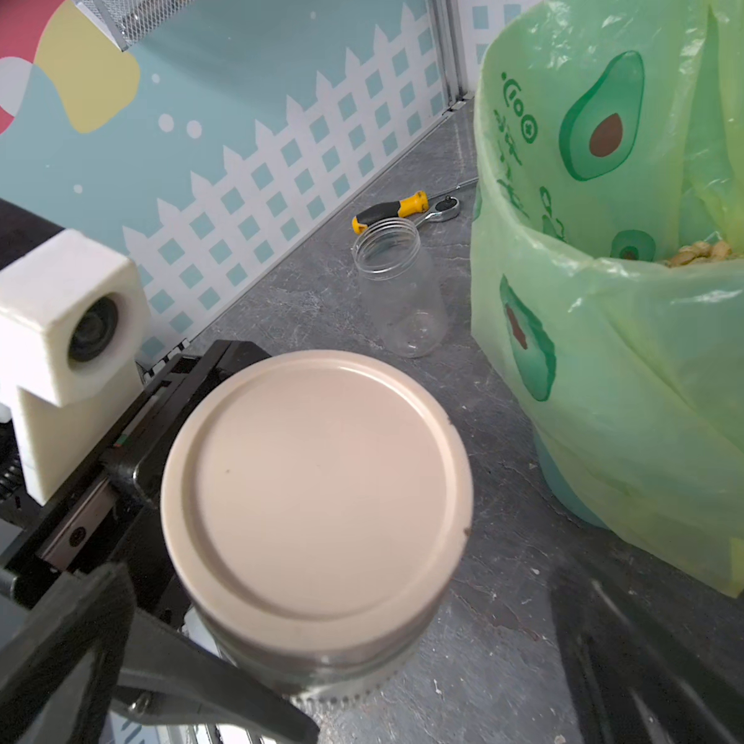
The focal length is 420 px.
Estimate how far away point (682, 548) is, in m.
0.212
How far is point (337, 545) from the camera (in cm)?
10.3
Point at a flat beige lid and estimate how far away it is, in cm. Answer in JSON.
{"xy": [314, 490], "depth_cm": 11.1}
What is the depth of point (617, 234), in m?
0.279
